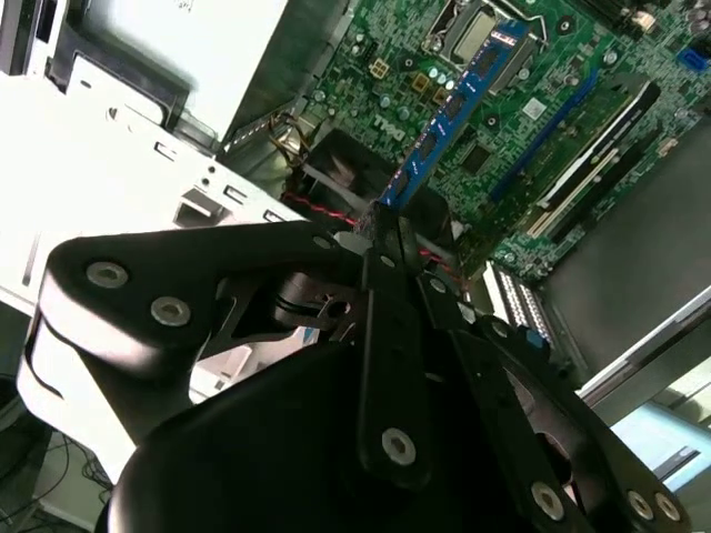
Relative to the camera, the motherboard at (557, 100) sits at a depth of 12 in.
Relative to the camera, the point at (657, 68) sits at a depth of 12 in.
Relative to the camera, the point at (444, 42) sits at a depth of 12 in.
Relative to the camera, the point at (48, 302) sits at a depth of 3 in.
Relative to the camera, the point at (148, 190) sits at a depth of 16 in.
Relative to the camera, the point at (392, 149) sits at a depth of 14 in.
